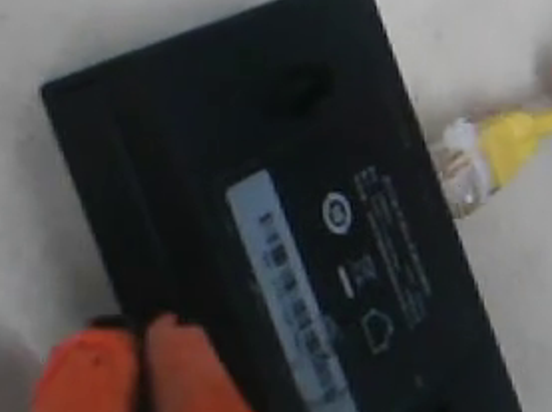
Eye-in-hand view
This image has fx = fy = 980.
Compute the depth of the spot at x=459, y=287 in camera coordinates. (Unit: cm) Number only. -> 16.2
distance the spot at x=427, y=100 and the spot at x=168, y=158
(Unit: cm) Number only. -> 9.2
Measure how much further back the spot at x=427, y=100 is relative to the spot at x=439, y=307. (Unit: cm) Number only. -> 4.6
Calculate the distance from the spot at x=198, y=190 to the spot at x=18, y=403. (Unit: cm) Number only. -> 3.7
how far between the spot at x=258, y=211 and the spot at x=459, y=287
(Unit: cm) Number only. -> 4.5
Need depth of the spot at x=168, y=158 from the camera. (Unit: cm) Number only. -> 12.4
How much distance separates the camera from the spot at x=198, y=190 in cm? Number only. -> 12.6
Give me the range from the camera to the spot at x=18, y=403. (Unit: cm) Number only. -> 12.8
